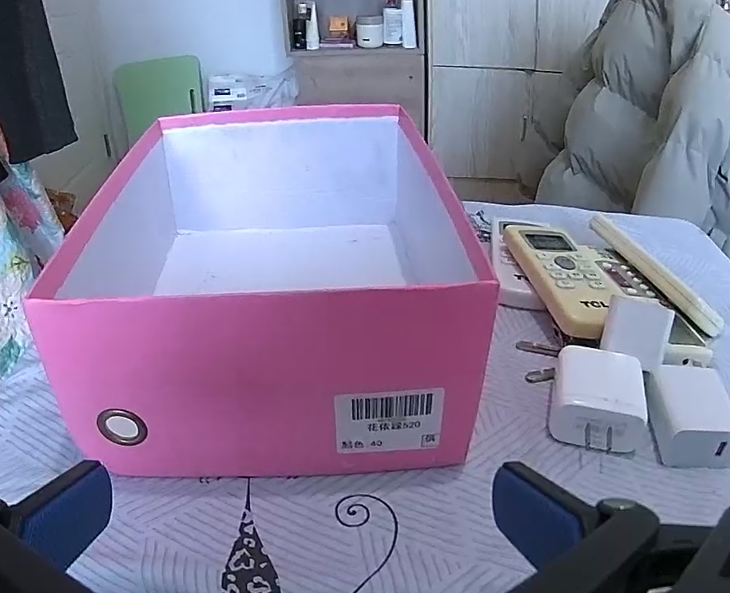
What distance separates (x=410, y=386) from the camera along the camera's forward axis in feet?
0.85

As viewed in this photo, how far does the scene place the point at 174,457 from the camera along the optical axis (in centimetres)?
27.4

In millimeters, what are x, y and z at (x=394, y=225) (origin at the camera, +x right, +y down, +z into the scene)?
(27, -62, 520)

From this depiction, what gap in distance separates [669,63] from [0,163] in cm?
130.3

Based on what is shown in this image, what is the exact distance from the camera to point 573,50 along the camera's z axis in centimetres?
192.3

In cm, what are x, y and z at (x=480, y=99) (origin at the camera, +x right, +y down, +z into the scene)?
(42.3, -70.3, 203.4)

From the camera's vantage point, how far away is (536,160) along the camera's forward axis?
1.49 metres

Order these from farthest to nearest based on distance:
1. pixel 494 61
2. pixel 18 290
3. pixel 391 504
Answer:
pixel 494 61, pixel 18 290, pixel 391 504

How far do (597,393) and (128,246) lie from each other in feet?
1.01

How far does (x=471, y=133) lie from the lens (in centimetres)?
211.0

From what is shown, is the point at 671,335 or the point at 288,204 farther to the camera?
the point at 288,204

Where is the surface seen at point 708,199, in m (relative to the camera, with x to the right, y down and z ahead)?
(0.563, -0.161, 0.848)

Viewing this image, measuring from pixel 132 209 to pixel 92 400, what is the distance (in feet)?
0.57

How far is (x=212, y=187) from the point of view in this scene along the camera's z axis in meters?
0.49

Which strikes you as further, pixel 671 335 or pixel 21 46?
pixel 21 46

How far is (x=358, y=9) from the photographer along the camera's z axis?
2.06m

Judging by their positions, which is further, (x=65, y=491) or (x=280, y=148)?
(x=280, y=148)

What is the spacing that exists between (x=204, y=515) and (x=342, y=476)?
7.1cm

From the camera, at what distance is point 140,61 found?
88.80 inches

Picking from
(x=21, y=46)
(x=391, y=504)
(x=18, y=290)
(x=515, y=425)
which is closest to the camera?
(x=391, y=504)

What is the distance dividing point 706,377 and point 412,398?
19.3 centimetres

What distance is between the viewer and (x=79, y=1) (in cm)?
197.8

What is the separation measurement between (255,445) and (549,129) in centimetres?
136.1
